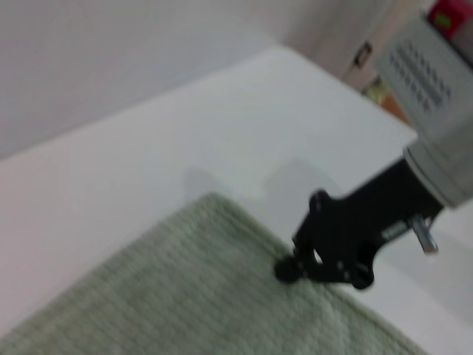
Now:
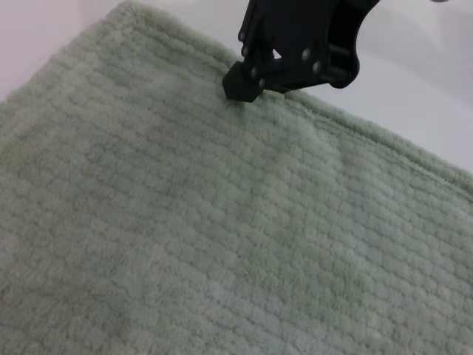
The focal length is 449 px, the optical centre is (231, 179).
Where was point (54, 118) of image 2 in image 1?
[156, 266]
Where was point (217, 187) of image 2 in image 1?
[259, 339]
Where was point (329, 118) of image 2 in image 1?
[343, 301]
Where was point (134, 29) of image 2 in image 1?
[215, 212]
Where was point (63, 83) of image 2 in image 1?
[165, 242]
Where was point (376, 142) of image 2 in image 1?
[376, 327]
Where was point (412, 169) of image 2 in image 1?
[400, 353]
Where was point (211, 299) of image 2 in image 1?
out of view
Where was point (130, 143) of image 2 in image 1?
[203, 294]
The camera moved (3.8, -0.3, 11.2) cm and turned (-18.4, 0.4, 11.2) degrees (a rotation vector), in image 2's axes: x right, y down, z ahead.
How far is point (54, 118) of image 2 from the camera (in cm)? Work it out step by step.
Same point in image 1: (156, 266)
Lens distortion: small
With the camera's turn undone = (156, 266) rotated by (18.4, -0.4, -11.2) degrees = (158, 134)
Shift in x = 158 − 54 = 104 px
Pixels from centre = 158 − 231 = -73 px
Depth = (focal length × move right − pixels from centre × move ahead) ÷ shift = (449 × 3.8 − (-73) × 11.2) ÷ 104 = (1706.2 − (-817.6)) ÷ 104 = 2523.8 ÷ 104 = 24.3 cm
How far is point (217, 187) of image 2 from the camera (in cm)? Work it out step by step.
Same point in image 1: (259, 339)
Lens distortion: small
With the camera's turn undone = (259, 339) rotated by (18.4, -0.4, -11.2) degrees = (270, 182)
Shift in x = 270 − 217 = 53 px
Pixels from centre = 270 − 231 = 39 px
Depth = (focal length × move right − pixels from centre × move ahead) ÷ shift = (449 × 3.8 − 39 × 11.2) ÷ 53 = (1706.2 − 436.8) ÷ 53 = 1269.4 ÷ 53 = 24.0 cm
